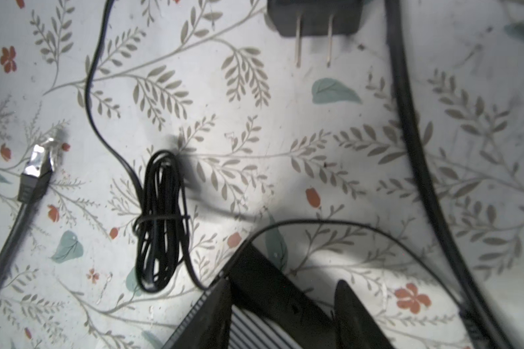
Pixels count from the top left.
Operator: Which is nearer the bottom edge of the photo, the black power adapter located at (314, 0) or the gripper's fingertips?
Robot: the gripper's fingertips
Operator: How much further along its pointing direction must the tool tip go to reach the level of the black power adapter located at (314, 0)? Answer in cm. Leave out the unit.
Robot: 3.2
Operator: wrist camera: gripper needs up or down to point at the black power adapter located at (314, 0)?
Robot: up
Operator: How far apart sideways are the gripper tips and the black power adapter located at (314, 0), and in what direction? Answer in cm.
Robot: 1.2 right
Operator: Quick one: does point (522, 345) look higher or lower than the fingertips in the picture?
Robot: lower
